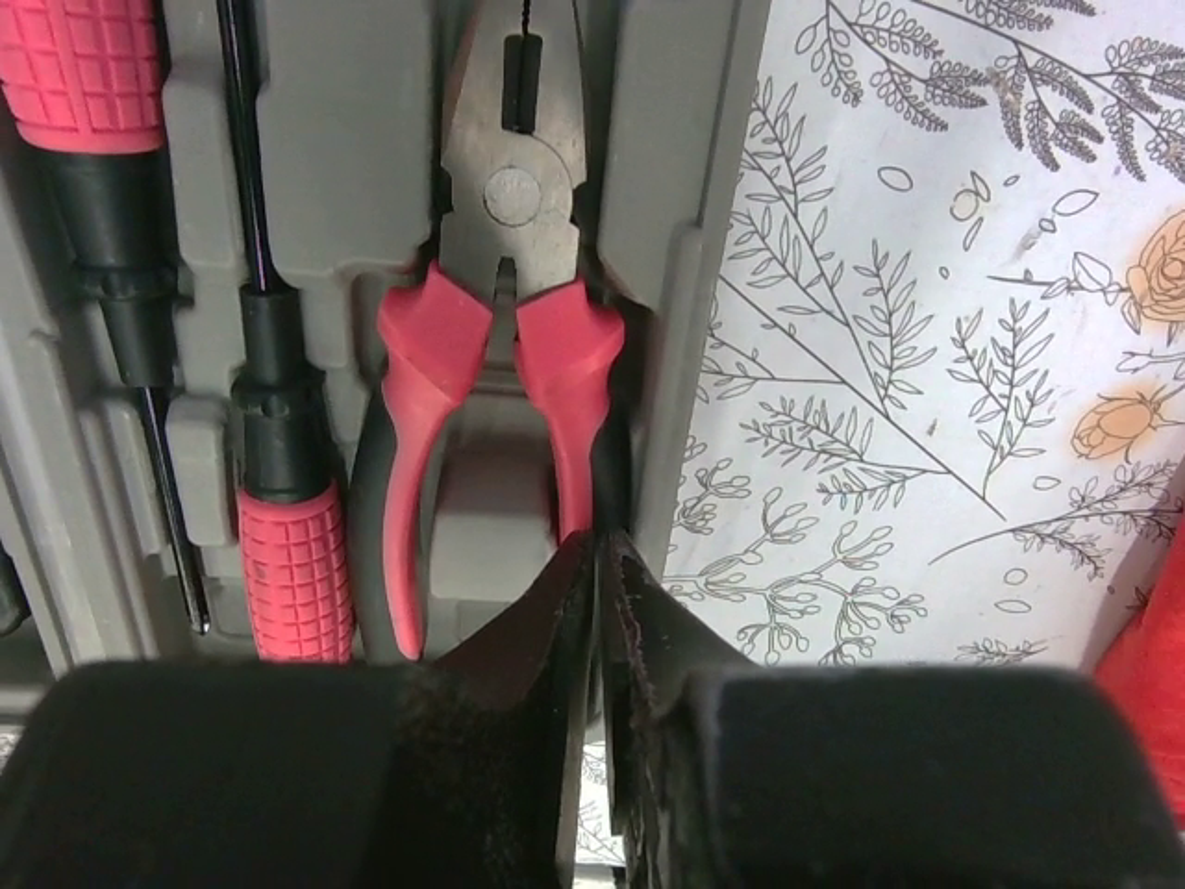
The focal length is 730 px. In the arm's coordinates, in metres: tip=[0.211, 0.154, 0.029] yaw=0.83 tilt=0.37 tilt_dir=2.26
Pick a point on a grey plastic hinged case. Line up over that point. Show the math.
Grey plastic hinged case: at (356, 69)
Where the gripper would land: (590, 475)
Error right in the picture ≈ -0.036 m
Error up in the picture ≈ 0.087 m
Picture right, in the arm's axes = (cos(yaw), sin(yaw)) = (cos(0.83), sin(0.83)) = (0.675, 0.738)
Picture up, in the arm's axes = (-sin(yaw), cos(yaw)) = (-0.738, 0.675)
Move = error right * picture right + error up * picture up = -0.036 * (0.675, 0.738) + 0.087 * (-0.738, 0.675) = (-0.089, 0.032) m
Goal = tip + move = (0.211, 0.154) + (-0.089, 0.032) = (0.122, 0.186) m
Distance to move = sqrt((-0.089)^2 + 0.032^2) = 0.095 m
Lined up before the move (within 0.02 m)? 0.095 >= 0.02, so no
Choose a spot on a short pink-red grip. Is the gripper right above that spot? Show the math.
Short pink-red grip: at (289, 541)
Where the gripper would land: (590, 475)
Error right in the picture ≈ -0.062 m
Error up in the picture ≈ 0.001 m
Picture right, in the arm's axes = (cos(yaw), sin(yaw)) = (cos(0.83), sin(0.83)) = (0.675, 0.738)
Picture up, in the arm's axes = (-sin(yaw), cos(yaw)) = (-0.738, 0.675)
Move = error right * picture right + error up * picture up = -0.062 * (0.675, 0.738) + 0.001 * (-0.738, 0.675) = (-0.043, -0.045) m
Goal = tip + move = (0.211, 0.154) + (-0.043, -0.045) = (0.168, 0.109) m
Distance to move = sqrt((-0.043)^2 + (-0.045)^2) = 0.062 m
Lined up (within 0.02 m)? 0.062 >= 0.02, so no
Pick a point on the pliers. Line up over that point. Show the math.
Pliers: at (511, 139)
Where the gripper would land: (590, 475)
Error right in the picture ≈ -0.013 m
Error up in the picture ≈ 0.076 m
Picture right, in the arm's axes = (cos(yaw), sin(yaw)) = (cos(0.83), sin(0.83)) = (0.675, 0.738)
Picture up, in the arm's axes = (-sin(yaw), cos(yaw)) = (-0.738, 0.675)
Move = error right * picture right + error up * picture up = -0.013 * (0.675, 0.738) + 0.076 * (-0.738, 0.675) = (-0.065, 0.042) m
Goal = tip + move = (0.211, 0.154) + (-0.065, 0.042) = (0.146, 0.196) m
Distance to move = sqrt((-0.065)^2 + 0.042^2) = 0.077 m
Lined up before the move (within 0.02 m)? 0.077 >= 0.02, so no
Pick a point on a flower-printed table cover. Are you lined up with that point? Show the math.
Flower-printed table cover: at (935, 443)
Where the gripper would land: (590, 475)
Error right in the picture ≈ 0.084 m
Error up in the picture ≈ 0.005 m
Picture right, in the arm's axes = (cos(yaw), sin(yaw)) = (cos(0.83), sin(0.83)) = (0.675, 0.738)
Picture up, in the arm's axes = (-sin(yaw), cos(yaw)) = (-0.738, 0.675)
Move = error right * picture right + error up * picture up = 0.084 * (0.675, 0.738) + 0.005 * (-0.738, 0.675) = (0.053, 0.065) m
Goal = tip + move = (0.211, 0.154) + (0.053, 0.065) = (0.264, 0.219) m
Distance to move = sqrt(0.053^2 + 0.065^2) = 0.084 m
Lined up (within 0.02 m)? 0.084 >= 0.02, so no
